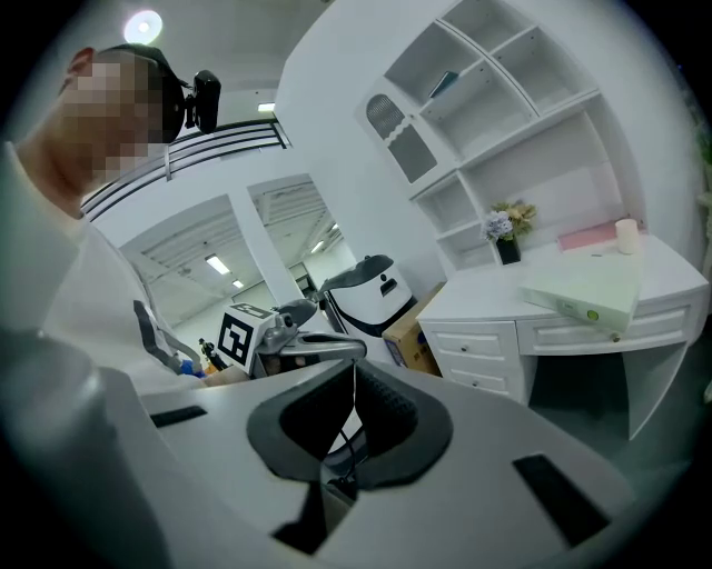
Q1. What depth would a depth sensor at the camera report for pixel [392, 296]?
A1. Close to 114.5cm.

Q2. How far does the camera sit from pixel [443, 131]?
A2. About 65.2cm from the camera.

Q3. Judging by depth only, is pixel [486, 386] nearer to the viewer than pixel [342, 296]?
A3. yep

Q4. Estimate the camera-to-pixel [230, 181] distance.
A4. Depth: 137.1cm.

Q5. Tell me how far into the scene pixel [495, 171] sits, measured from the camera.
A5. 62.1cm, roughly.

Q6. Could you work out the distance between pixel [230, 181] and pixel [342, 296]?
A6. About 167.7cm apart.

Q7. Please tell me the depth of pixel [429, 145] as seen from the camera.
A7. Its depth is about 60.6cm.

